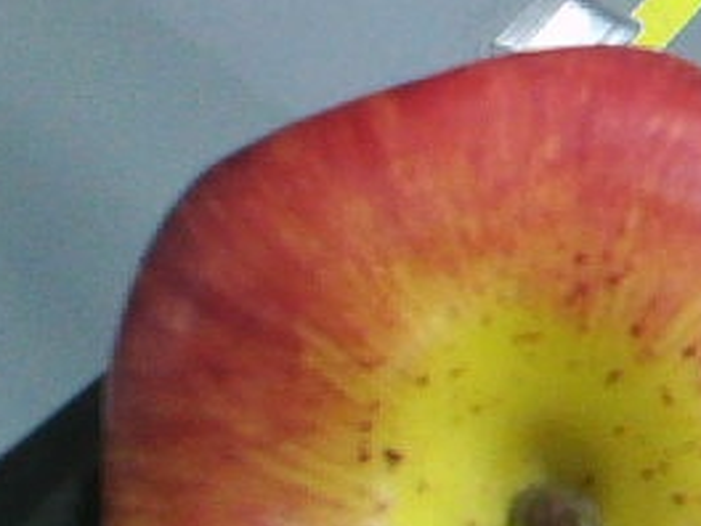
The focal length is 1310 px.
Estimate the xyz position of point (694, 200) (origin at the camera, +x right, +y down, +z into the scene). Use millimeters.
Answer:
(26, -5, 98)

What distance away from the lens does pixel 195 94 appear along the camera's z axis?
1.432 meters

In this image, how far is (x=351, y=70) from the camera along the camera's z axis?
1.396 m

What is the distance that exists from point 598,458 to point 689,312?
1.3 cm

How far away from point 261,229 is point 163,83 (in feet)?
4.516

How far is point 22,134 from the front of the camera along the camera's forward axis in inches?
57.64

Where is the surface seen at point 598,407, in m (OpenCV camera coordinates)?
(0.018, 0.011, 0.098)

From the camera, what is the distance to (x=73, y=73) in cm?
148.5

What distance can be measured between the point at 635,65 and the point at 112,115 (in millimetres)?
1377

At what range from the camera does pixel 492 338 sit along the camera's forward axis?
9.8cm

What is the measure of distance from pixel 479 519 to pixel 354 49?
133.4cm

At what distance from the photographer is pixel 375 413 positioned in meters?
0.097

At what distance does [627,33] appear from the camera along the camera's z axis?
133.2 cm

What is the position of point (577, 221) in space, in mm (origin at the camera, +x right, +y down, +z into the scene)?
(17, -3, 98)

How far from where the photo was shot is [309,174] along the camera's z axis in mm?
101

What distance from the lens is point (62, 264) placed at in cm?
138.0

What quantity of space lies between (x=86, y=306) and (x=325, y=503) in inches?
50.46

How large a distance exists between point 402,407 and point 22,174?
139.2 cm
